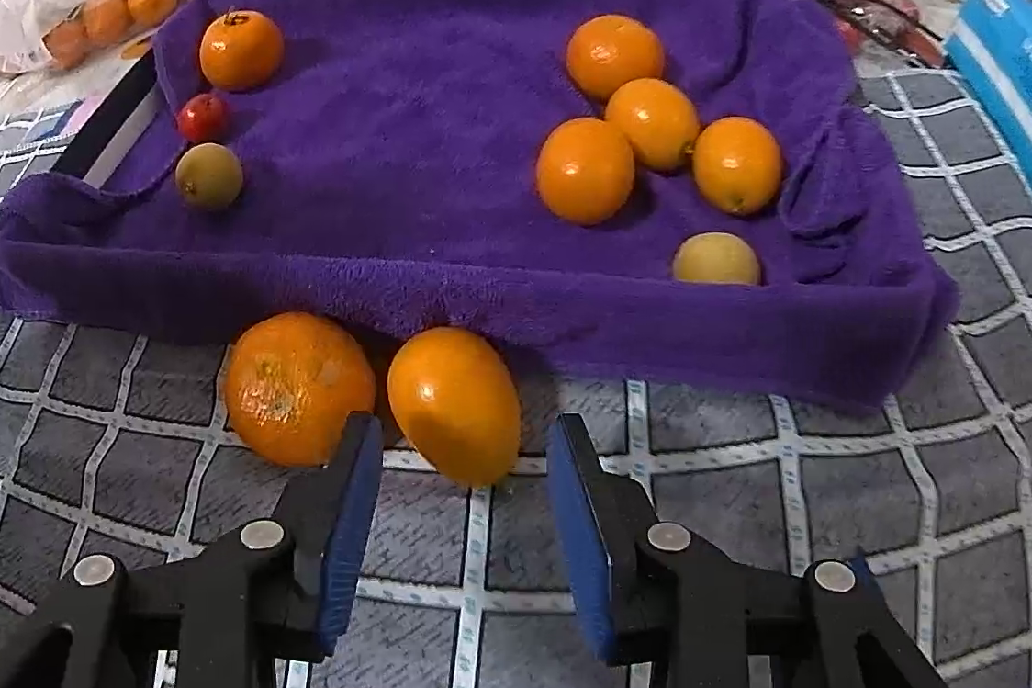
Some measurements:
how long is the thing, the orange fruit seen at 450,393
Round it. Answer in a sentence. Tip to tip, the orange fruit seen at 450,393 measures about 4 cm.
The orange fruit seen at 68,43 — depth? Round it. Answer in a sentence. The orange fruit seen at 68,43 sits 33 cm from the camera.
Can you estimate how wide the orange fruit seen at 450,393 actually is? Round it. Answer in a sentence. The width across the orange fruit seen at 450,393 works out to 3 cm.
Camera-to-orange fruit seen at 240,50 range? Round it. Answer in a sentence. As far as I can tell, the orange fruit seen at 240,50 is 24 cm from the camera.
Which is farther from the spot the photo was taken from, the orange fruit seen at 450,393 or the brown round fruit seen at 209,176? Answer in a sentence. As for the orange fruit seen at 450,393 and the brown round fruit seen at 209,176, the farther away is the brown round fruit.
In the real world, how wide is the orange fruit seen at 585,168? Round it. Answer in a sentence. The physical width of the orange fruit seen at 585,168 comes out to 3 cm.
